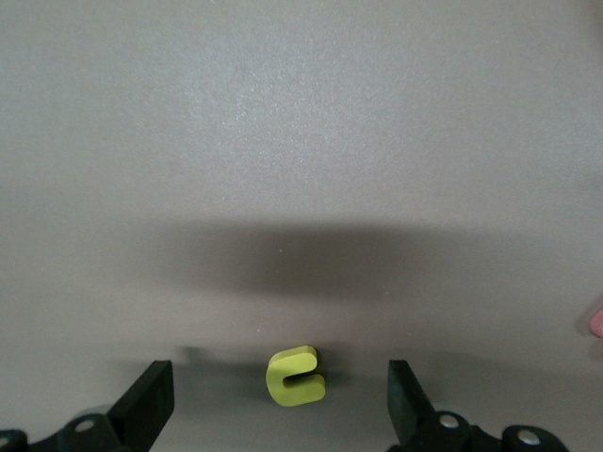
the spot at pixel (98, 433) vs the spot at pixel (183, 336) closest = The spot at pixel (98, 433).
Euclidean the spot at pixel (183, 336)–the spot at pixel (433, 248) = 11.7 centimeters.
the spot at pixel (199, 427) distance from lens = 16.9 centimeters.
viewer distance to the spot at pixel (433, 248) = 15.7 centimeters.
